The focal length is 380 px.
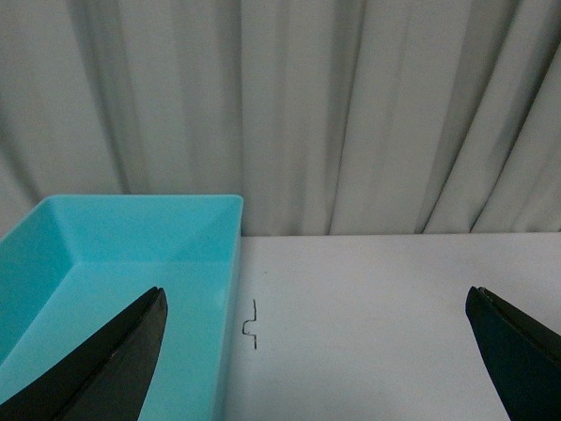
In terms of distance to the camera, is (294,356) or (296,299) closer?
(294,356)

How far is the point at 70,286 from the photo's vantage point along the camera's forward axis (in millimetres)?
455

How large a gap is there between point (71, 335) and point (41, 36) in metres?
0.32

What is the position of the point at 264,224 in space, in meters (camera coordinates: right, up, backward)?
(-0.023, -0.019, -0.537)

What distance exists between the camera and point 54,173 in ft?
1.60

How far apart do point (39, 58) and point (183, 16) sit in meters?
0.16

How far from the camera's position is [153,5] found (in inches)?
14.59

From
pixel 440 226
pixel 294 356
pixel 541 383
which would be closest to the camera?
pixel 541 383

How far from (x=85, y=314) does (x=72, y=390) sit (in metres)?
0.41

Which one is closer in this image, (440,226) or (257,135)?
(257,135)

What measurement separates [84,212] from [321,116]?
0.31 metres

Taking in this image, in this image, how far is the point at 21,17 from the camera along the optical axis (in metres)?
0.38

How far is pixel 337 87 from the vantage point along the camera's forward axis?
0.44 meters

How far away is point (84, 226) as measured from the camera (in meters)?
0.46

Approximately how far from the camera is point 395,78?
41.7 centimetres

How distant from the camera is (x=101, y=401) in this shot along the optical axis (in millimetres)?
70

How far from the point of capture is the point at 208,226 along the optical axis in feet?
1.53

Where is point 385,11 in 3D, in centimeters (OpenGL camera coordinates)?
(10.7, 20.2, -37.9)

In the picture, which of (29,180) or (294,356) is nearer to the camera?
(294,356)

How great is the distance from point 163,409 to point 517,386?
319 millimetres

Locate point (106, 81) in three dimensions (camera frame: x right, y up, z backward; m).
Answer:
(-0.200, 0.149, -0.427)

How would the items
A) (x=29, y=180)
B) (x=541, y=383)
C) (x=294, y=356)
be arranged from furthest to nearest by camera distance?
(x=29, y=180) > (x=294, y=356) > (x=541, y=383)

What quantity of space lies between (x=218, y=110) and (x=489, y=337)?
39.8cm
